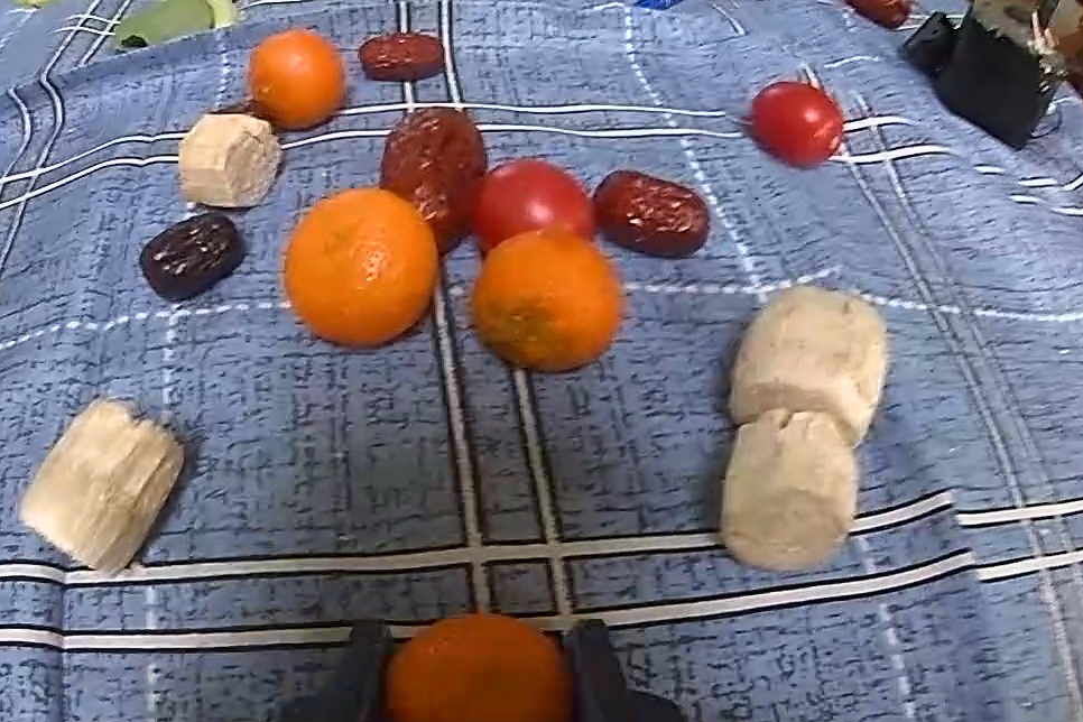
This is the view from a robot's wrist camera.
the small orange near (548, 293) span across (centimeters) = 3
the small orange near (548, 293) camera distance (centimeters) = 14
the orange fruit near (480, 687) camera range (centimeters) = 10
